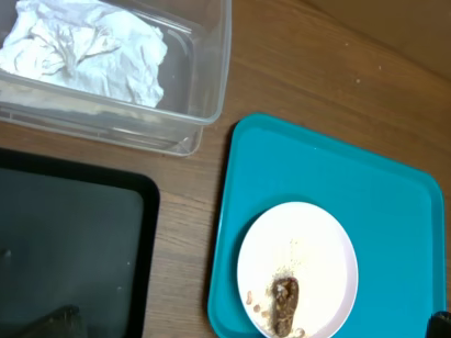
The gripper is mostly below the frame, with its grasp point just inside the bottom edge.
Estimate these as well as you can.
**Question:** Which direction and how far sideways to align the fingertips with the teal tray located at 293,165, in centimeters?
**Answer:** 5.2 cm to the right

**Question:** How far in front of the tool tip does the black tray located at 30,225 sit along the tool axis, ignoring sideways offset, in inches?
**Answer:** 9.3 in

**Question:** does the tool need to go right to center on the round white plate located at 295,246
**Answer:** yes

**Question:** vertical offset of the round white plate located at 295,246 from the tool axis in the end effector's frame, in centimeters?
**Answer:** 19.7 cm down

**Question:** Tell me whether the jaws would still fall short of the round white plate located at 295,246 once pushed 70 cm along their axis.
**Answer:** no

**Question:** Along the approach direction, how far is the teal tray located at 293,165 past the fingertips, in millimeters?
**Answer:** 413 mm

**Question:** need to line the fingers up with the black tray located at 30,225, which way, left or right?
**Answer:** left

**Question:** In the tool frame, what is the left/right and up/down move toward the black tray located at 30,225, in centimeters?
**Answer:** 22.8 cm to the left, 10.9 cm down

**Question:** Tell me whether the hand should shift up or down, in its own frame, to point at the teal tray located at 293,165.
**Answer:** down

